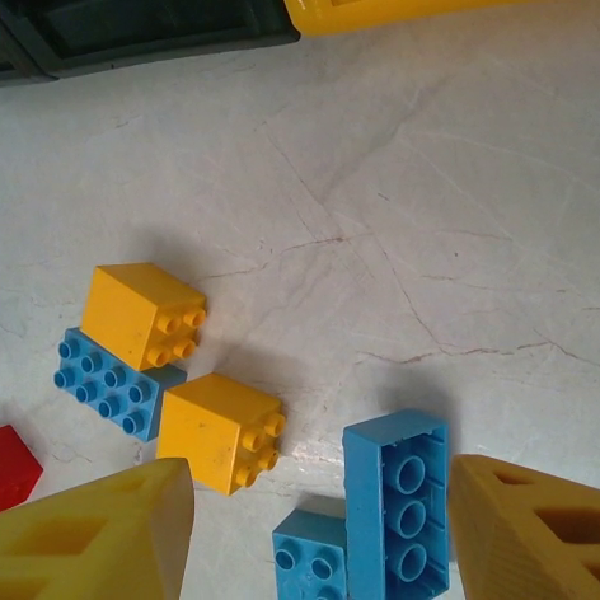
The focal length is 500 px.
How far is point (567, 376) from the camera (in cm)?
16.3
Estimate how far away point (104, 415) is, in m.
0.23
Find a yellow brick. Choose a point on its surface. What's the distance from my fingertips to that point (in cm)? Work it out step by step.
Where the fingertips would meet: pixel (318, 484), depth ≈ 9.3 cm
Yellow brick: pixel (221, 425), depth ≈ 19.1 cm
Forward = object depth − fingertip depth = 19.1 − 9.3 = 9.8 cm
Right of the fingertips ≈ -3.5 cm
Down from the fingertips ≈ 1.4 cm
Straight-line distance = √(forward² + right² + down²) = √(9.8² + (-3.5)² + 1.4²) = 10.5 cm
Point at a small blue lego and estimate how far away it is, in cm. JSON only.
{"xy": [309, 542], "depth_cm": 19.3}
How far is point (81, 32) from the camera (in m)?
0.19
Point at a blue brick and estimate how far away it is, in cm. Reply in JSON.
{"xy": [397, 453], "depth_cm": 16.9}
